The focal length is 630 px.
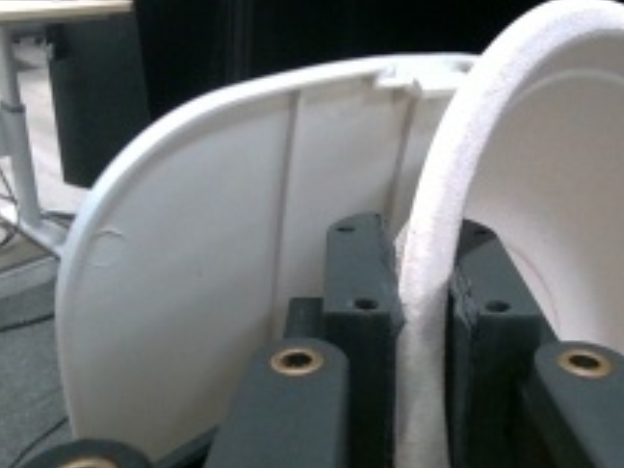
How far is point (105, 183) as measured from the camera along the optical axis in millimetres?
120

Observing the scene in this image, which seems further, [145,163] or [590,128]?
[590,128]

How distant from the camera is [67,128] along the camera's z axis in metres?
2.030

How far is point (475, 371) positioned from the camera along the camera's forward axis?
0.268 ft

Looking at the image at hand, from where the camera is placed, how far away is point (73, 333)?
125 mm

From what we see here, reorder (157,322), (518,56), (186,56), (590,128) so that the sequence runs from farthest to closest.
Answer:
(186,56)
(590,128)
(157,322)
(518,56)

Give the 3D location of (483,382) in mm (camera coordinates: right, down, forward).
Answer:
(23, 20, 82)

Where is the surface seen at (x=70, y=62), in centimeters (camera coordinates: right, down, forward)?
(-67.5, -48.1, 186.3)

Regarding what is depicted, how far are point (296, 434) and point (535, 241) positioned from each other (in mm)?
144

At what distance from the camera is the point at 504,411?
8.2 centimetres

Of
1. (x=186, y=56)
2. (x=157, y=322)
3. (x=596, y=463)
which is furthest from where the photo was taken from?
(x=186, y=56)

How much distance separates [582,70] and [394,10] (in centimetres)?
120.1

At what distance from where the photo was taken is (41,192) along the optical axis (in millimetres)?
2269

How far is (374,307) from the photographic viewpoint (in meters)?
0.087

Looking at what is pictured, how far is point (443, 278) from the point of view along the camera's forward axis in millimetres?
93

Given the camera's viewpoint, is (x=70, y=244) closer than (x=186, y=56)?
Yes

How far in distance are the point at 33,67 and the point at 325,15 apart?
213.0 cm

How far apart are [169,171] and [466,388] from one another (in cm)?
7.2

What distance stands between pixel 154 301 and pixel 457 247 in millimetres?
66

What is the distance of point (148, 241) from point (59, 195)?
229.4cm

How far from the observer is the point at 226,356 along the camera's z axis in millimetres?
151

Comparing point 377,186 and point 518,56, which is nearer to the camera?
point 518,56

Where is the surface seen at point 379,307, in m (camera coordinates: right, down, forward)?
(0.009, 0.010, 0.084)
